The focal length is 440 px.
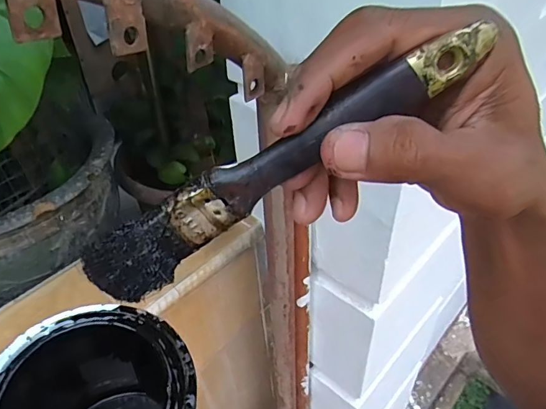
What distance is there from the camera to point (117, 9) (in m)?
0.284

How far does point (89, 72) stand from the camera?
1.434m

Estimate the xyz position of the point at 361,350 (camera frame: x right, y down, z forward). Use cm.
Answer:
(15.5, 25.5, 77.4)

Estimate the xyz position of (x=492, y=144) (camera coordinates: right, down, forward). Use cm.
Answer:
(7.6, -2.1, 15.6)

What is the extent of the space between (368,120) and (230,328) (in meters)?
0.717

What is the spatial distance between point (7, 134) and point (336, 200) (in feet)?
1.315

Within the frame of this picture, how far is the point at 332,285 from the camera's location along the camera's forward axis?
28.82 inches

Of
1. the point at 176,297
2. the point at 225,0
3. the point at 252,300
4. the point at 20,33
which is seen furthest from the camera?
the point at 252,300

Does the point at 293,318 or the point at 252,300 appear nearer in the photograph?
the point at 293,318

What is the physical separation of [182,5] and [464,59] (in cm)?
23.8

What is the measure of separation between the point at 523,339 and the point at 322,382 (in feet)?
2.277

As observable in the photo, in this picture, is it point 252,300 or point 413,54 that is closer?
point 413,54

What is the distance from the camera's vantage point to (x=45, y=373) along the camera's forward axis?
363 millimetres

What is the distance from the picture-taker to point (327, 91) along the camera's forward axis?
14.9 centimetres

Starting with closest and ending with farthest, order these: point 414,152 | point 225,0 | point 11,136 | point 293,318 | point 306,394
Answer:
point 414,152 → point 11,136 → point 225,0 → point 293,318 → point 306,394

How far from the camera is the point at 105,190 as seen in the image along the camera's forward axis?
81.5 centimetres

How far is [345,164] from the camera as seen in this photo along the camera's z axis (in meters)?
0.154

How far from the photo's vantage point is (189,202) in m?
0.170

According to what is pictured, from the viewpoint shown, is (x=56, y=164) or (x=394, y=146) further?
(x=56, y=164)

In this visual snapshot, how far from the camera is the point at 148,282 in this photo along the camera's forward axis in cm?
18.1

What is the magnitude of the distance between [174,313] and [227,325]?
16.8 centimetres

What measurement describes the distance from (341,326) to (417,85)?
0.677 meters

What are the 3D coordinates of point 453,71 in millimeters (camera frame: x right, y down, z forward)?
(61, -45, 151)
